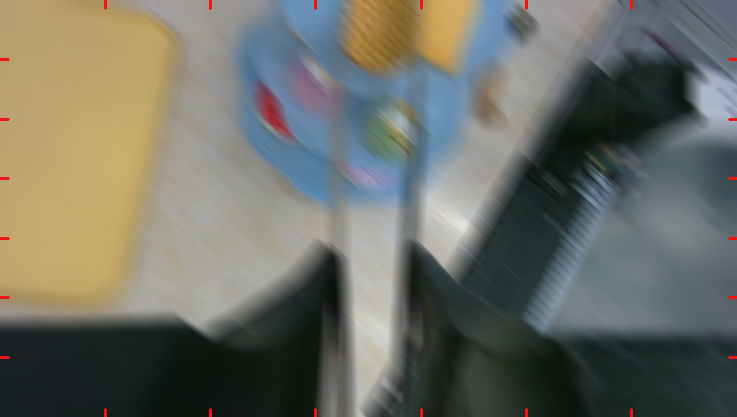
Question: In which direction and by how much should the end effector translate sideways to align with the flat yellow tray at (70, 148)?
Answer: Left: 30.8 centimeters.

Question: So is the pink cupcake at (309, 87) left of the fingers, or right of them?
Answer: Left.

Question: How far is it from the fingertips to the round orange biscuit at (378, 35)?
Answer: 13.3 centimeters.

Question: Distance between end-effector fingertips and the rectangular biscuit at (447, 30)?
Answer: 17.5 centimeters.

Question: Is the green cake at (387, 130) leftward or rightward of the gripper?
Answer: Right.

